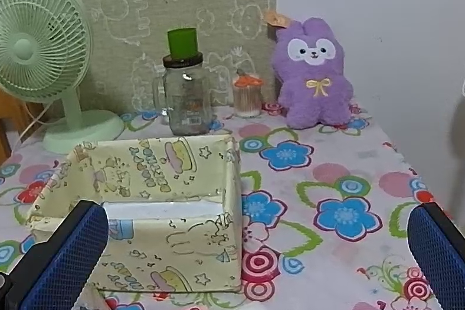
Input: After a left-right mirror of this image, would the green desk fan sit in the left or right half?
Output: right
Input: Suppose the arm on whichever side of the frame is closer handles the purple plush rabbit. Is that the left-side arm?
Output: no
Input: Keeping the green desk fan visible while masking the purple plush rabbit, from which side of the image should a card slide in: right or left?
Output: right
